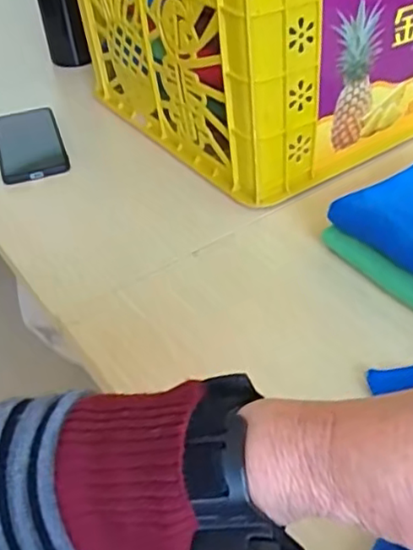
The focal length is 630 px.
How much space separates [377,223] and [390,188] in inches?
2.56

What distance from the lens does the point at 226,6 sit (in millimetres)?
534

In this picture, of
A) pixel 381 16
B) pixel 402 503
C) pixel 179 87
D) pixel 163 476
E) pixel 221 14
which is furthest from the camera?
pixel 179 87

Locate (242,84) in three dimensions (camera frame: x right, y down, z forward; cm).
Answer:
(3.4, -18.0, 57.9)

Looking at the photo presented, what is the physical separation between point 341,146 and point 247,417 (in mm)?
500

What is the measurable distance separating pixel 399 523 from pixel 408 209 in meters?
0.382

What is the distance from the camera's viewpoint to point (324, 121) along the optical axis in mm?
634

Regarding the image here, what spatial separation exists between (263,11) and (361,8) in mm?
114

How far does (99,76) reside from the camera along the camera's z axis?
96.2cm

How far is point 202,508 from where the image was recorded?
23.8cm

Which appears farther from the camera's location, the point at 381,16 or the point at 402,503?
the point at 381,16

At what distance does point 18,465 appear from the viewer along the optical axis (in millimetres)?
264

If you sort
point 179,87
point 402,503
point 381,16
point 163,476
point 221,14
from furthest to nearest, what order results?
point 179,87
point 381,16
point 221,14
point 163,476
point 402,503

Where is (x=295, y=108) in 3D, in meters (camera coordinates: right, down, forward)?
(0.087, -0.164, 0.602)

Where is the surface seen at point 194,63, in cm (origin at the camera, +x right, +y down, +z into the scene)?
(-1.2, -21.9, 63.9)

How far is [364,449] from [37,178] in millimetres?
640

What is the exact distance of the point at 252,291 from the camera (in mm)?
591

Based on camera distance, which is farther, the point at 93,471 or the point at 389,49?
the point at 389,49

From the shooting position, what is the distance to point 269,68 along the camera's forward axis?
0.561 meters

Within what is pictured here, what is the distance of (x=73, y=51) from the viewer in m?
1.256

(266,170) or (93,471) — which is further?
(266,170)

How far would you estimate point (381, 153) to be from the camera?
73.9cm
